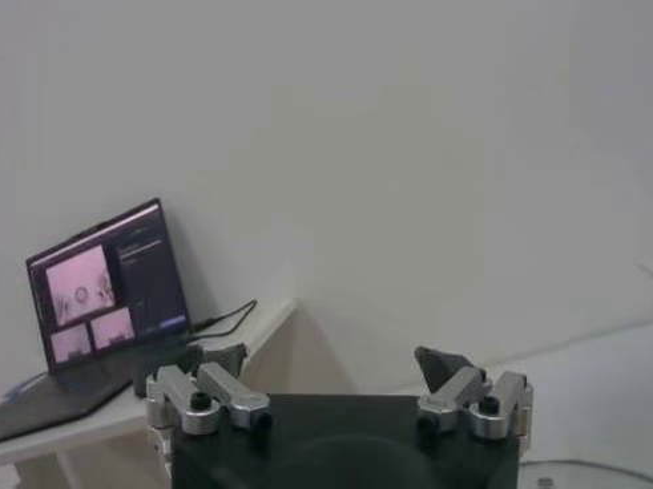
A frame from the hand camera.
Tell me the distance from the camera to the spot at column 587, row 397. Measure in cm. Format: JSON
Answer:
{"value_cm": 53.6}
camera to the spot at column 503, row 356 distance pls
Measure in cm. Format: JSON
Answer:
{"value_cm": 69.6}
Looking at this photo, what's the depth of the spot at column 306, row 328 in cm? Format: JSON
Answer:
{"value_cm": 78.1}
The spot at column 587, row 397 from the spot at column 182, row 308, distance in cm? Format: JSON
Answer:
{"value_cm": 62.6}
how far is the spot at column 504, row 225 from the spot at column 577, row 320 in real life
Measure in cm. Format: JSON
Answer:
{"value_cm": 17.9}
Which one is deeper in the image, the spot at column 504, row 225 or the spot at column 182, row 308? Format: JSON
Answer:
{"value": "spot at column 182, row 308"}
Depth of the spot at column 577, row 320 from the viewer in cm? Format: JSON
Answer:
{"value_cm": 65.9}
